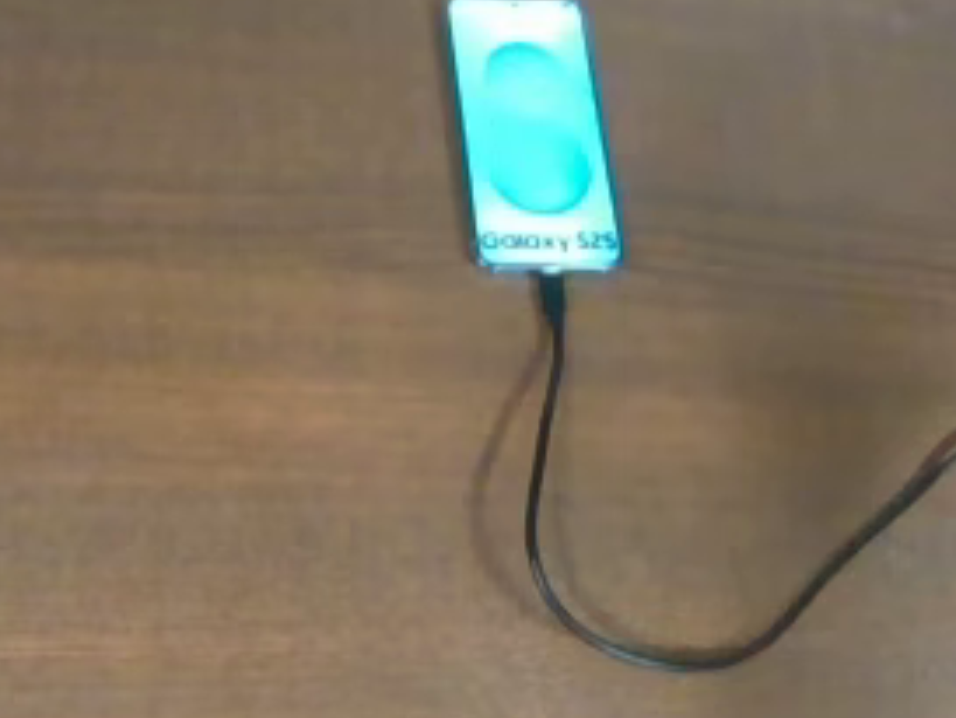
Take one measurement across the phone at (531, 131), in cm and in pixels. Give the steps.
True span ~ 6.8 cm
Edge pixels: (464, 139), (600, 123)
Span in the image = sqrt((600 - 464)**2 + (139 - 123)**2) = 137 px
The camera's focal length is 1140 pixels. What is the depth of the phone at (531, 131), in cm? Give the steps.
Depth = focal length * true span / span in the image = 1140 * 6.8 / 137 = 56.6 cm
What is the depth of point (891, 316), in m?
0.55
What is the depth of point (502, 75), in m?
0.54
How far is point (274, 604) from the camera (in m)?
0.45
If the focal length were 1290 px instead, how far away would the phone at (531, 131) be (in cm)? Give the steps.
Depth = focal length * true span / span in the image = 1290 * 6.8 / 137 = 64.0 cm
